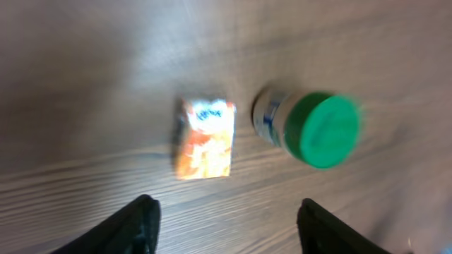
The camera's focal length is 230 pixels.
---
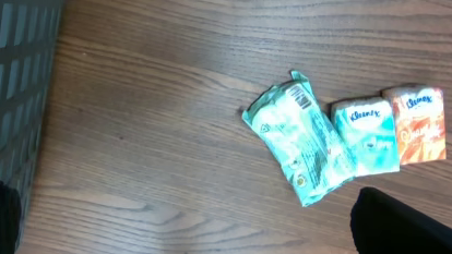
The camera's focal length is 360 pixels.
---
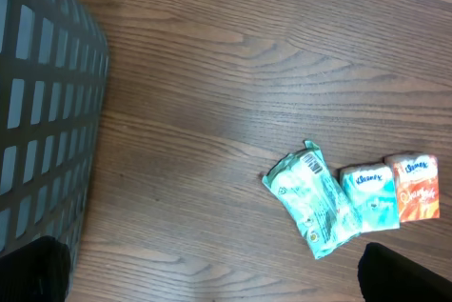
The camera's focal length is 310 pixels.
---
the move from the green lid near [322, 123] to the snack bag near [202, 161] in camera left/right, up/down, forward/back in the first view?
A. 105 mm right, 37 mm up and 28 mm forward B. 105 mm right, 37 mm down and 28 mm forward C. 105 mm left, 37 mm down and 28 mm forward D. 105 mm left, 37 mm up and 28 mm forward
C
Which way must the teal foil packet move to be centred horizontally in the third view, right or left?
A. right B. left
B
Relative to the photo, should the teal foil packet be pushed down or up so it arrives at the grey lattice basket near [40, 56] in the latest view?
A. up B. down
A
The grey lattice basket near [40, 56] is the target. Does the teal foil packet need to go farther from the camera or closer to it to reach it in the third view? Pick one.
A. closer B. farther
A
